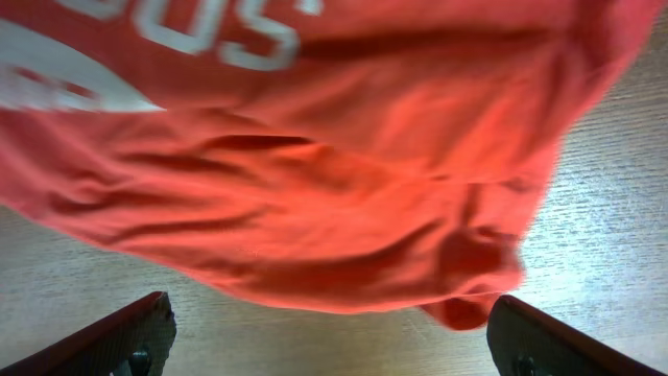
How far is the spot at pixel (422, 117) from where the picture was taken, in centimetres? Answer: 16.9 centimetres
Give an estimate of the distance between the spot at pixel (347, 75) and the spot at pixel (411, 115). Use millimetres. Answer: 38 millimetres
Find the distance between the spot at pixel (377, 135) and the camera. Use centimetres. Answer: 17.2 centimetres
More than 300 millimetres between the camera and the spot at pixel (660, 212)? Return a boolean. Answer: false
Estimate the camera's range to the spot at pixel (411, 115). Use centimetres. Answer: 16.9 centimetres
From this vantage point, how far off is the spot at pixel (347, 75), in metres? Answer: 0.166 metres
